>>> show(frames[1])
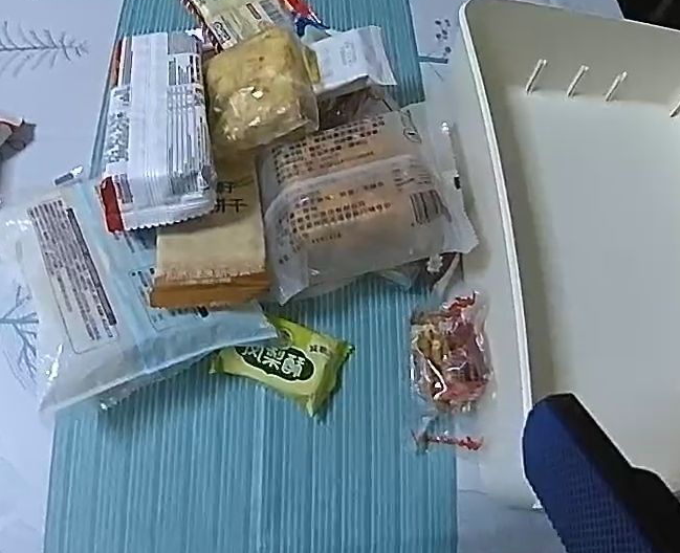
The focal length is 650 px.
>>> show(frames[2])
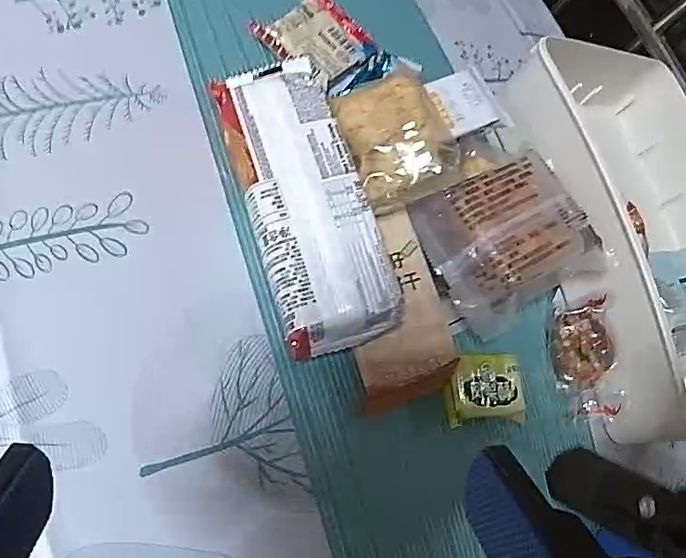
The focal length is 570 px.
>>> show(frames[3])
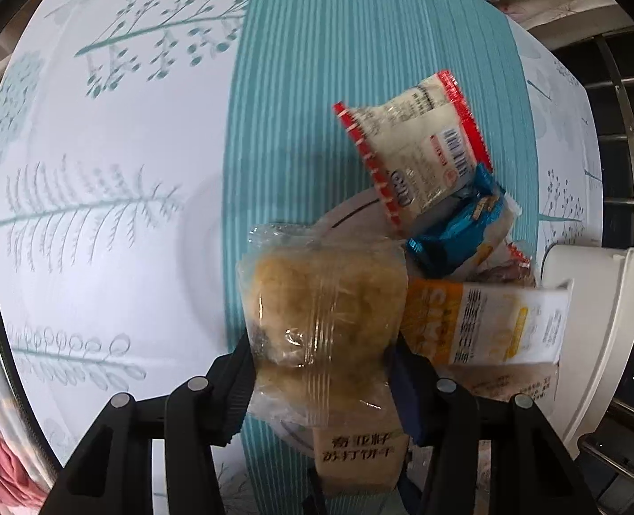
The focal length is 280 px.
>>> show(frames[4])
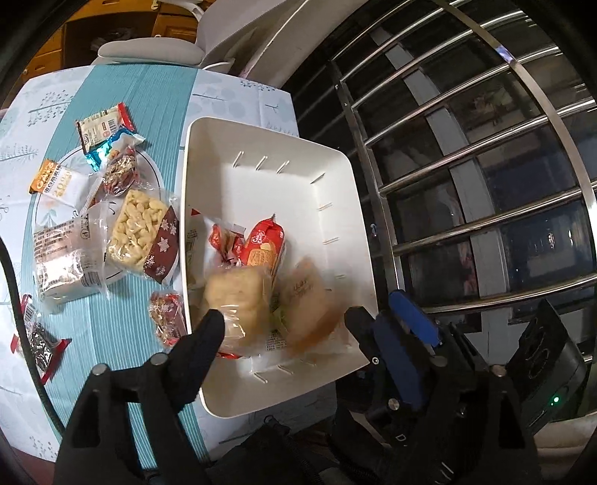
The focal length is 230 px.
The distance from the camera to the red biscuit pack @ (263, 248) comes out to 10.0 inches.
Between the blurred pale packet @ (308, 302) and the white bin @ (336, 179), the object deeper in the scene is the white bin.
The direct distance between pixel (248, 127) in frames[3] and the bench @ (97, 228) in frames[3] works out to 3.6 inches.
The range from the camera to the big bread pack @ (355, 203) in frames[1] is 13.4 inches.
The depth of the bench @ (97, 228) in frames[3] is 4.1 inches.
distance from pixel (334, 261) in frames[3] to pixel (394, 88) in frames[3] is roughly 4.3 inches
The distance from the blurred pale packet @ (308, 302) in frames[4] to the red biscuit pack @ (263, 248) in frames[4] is 3.6 inches.
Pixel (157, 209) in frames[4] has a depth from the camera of 9.0 inches.
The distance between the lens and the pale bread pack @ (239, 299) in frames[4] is 7.8 inches.
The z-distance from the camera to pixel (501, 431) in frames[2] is 14.4 inches.
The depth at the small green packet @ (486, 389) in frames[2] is 13.7 inches.
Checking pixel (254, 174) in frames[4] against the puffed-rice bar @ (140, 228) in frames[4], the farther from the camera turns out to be pixel (254, 174) in frames[4].
